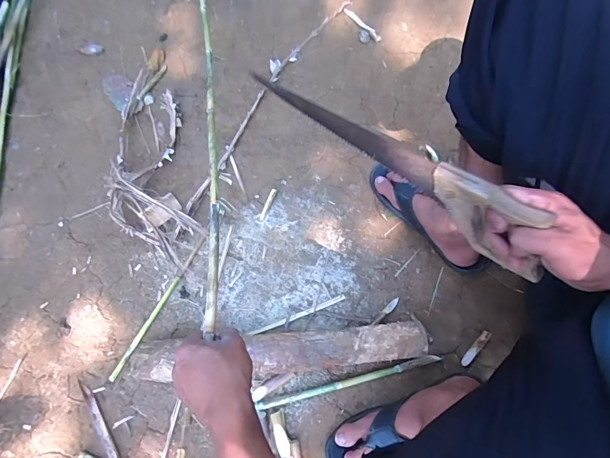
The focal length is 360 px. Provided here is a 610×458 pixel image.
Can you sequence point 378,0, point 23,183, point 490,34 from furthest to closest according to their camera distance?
1. point 378,0
2. point 23,183
3. point 490,34

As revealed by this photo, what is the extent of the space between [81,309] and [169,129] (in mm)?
418

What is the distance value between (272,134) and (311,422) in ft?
1.906

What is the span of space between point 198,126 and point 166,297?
396mm

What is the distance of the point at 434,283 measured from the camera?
0.689 m

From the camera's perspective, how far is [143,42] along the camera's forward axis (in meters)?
0.918

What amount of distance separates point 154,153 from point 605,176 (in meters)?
0.799

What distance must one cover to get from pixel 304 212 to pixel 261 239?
105 mm

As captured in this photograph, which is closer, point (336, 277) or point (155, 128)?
point (336, 277)

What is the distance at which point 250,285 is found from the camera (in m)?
0.701

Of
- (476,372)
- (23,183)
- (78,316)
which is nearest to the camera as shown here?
(476,372)

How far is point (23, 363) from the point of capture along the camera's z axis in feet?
2.205

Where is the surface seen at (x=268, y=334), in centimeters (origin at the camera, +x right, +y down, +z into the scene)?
(-6.3, 18.3, 62.5)

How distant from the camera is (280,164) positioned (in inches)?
30.68

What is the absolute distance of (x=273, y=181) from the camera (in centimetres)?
76.6

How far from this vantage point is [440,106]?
2.648 feet

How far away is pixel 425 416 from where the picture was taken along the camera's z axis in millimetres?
516

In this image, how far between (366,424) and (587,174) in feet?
1.532

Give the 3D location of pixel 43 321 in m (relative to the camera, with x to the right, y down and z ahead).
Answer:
(-0.505, 0.179, 0.695)

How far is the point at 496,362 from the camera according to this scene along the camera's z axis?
2.044ft

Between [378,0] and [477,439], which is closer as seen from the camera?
[477,439]

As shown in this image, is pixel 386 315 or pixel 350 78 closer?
pixel 386 315

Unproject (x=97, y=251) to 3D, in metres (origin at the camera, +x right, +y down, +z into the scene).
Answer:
(-0.426, 0.046, 0.737)
